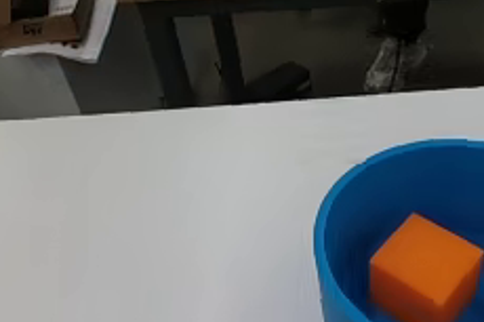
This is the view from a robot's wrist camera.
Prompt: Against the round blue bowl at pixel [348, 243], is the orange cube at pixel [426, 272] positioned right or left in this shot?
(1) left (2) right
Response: (2)

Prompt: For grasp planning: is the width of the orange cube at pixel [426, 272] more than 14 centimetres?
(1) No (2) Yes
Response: (1)

